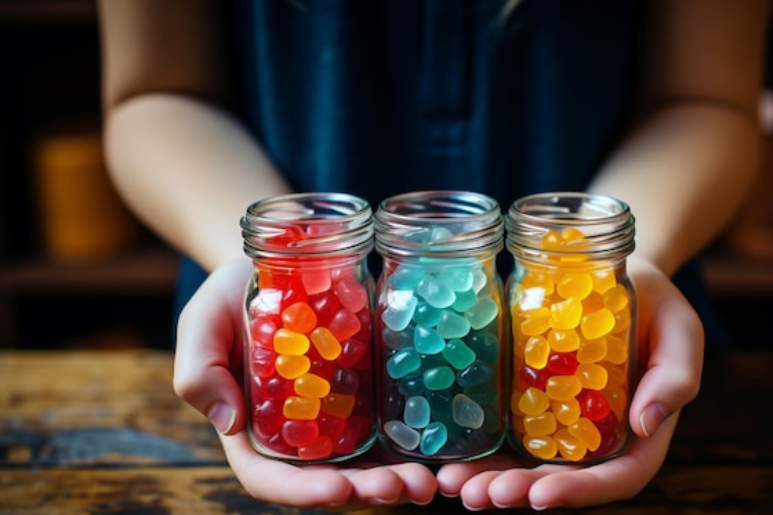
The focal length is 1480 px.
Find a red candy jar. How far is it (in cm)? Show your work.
Position in the image: (309, 326)
Opposite edges: (307, 193), (309, 459)
Size in the image = sqrt((309 - 307)^2 + (459 - 193)^2) = 266 px
Physical size ≈ 10.9 cm
Depth = focal length * physical size / size in the image = 1480 * 10.9 / 266 = 60.6 cm
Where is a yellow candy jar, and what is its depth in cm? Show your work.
Position in the image: (572, 327)
Opposite edges: (569, 192), (574, 463)
Size in the image = sqrt((574 - 569)^2 + (463 - 192)^2) = 271 px
Physical size ≈ 11.1 cm
Depth = focal length * physical size / size in the image = 1480 * 11.1 / 271 = 60.6 cm
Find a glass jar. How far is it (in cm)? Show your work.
Position in the image: (441, 326)
Opposite edges: (438, 191), (441, 459)
Size in the image = sqrt((441 - 438)^2 + (459 - 191)^2) = 268 px
Physical size ≈ 11.0 cm
Depth = focal length * physical size / size in the image = 1480 * 11.0 / 268 = 60.7 cm
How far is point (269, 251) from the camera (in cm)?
60.8
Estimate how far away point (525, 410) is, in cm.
60.9
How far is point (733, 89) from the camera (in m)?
0.766
